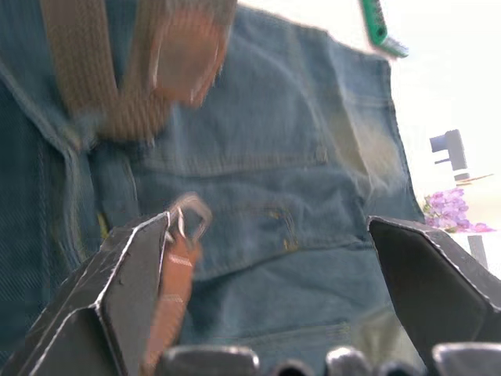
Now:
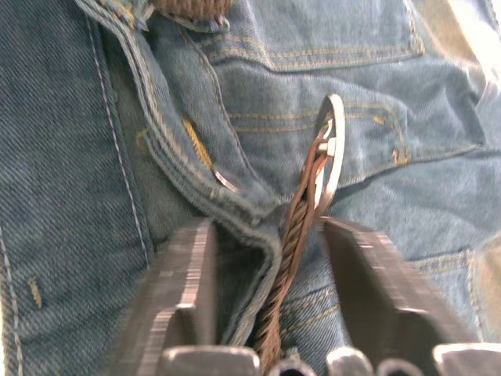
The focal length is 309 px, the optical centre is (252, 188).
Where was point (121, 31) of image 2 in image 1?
[68, 153]
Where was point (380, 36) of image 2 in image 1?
[290, 146]
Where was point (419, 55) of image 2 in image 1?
[322, 163]
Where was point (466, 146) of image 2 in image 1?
[348, 239]
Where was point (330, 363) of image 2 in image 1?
on the gripper
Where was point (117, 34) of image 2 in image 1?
[64, 154]
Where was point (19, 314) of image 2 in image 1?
out of view
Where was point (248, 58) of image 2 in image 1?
[168, 165]
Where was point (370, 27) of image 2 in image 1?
[283, 139]
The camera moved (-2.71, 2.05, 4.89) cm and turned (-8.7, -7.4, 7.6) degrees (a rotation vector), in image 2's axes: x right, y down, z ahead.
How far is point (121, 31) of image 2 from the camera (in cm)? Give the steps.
Same point in image 1: (68, 153)
Lens distortion: small
With the camera's turn undone = (68, 153) rotated by (8.7, 7.4, -7.6) degrees = (109, 130)
Shift in y = 130 - 31 = 99 px
Pixels from centre = 130 - 188 = -58 px
Depth = (focal length * move down - pixels from centre * move ahead) / shift = (309 * 2.05 - (-58) * 4.89) / 99 = (633.45 - (-283.62)) / 99 = 917.07 / 99 = 9.3 cm
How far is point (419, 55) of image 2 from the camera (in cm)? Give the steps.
Same point in image 1: (322, 163)
Lens distortion: small
With the camera's turn undone = (322, 163) rotated by (8.7, 7.4, -7.6) degrees = (360, 100)
Shift in x = 360 - 419 = -59 px
Pixels from centre = 360 - 252 = 108 px
Depth = (focal length * move right - pixels from centre * move ahead) / shift = (309 * (-2.71) - 108 * 4.89) / (-59) = (-837.39 - 528.12) / (-59) = -1365.51 / (-59) = 23.1 cm
